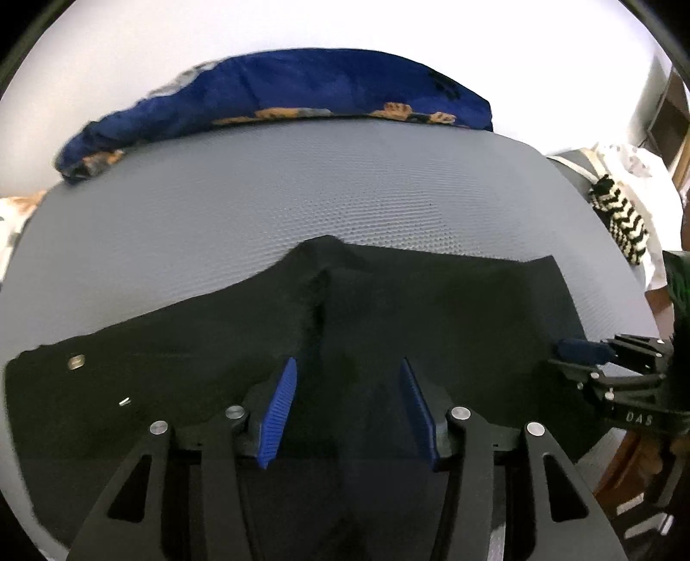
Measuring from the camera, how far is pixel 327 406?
0.423 ft

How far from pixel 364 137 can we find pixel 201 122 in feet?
0.775

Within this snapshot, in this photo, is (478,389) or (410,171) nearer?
(478,389)

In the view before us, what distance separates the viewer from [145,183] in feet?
0.785

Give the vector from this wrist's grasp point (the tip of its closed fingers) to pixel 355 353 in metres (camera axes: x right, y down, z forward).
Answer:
(0.006, 0.000, 0.016)

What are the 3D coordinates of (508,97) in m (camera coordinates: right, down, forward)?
(0.392, -0.467, 0.420)

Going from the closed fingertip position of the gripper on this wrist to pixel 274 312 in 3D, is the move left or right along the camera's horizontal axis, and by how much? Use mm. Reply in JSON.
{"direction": "left", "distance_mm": 43}

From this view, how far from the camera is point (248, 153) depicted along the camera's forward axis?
277mm

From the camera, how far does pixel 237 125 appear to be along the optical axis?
0.317 m

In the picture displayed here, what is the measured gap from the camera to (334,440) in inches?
4.73

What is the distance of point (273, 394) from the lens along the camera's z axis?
0.279 feet

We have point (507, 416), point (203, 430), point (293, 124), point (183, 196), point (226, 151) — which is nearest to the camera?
point (203, 430)

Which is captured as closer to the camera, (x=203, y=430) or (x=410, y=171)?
(x=203, y=430)

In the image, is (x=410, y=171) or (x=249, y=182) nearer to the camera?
(x=249, y=182)

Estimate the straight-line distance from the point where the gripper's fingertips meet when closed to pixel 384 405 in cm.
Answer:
3.5

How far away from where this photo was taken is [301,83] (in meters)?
0.279

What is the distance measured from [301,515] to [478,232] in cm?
27.9

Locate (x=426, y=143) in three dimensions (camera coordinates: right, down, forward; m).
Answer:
(0.122, -0.222, 0.342)

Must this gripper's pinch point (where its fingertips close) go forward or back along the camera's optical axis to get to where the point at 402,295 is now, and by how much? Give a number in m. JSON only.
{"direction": "forward", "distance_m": 0.045}

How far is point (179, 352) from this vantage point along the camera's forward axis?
13.3 centimetres

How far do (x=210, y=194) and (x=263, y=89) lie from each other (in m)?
0.179

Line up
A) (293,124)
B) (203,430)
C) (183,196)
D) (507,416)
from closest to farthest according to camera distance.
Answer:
1. (203,430)
2. (507,416)
3. (183,196)
4. (293,124)

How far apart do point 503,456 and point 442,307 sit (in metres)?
0.126

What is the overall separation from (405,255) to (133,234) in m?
0.259

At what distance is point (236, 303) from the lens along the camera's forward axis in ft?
0.522

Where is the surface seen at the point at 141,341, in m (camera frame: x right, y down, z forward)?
(-0.130, 0.032, 0.132)

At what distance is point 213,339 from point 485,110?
0.588m
